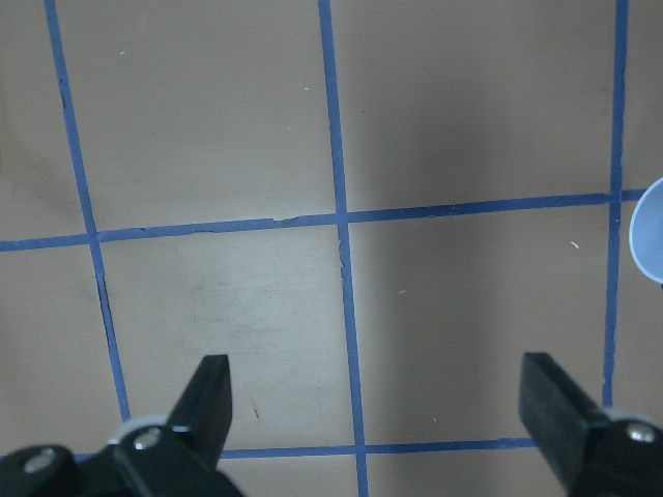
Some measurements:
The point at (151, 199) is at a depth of 44.9 cm.
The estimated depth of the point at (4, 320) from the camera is 48.6 cm.
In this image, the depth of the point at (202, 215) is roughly 44.9 cm.
